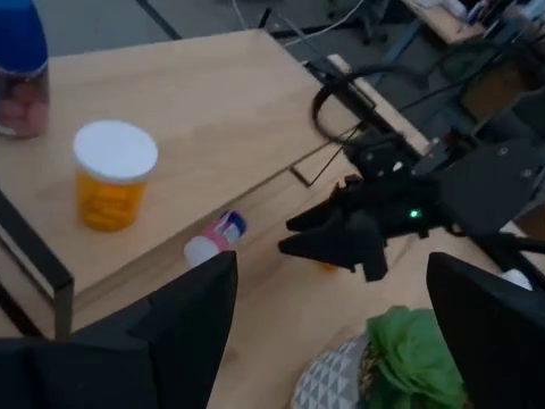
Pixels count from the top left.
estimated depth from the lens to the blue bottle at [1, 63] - 23 centimeters
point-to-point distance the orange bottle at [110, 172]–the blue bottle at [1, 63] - 10 centimeters
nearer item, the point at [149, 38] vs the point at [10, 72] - the point at [10, 72]
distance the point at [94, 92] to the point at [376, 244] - 28 centimeters
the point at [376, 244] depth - 30 centimeters
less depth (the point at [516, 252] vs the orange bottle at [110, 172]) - the orange bottle at [110, 172]
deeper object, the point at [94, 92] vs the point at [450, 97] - the point at [450, 97]
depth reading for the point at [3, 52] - 23 centimeters
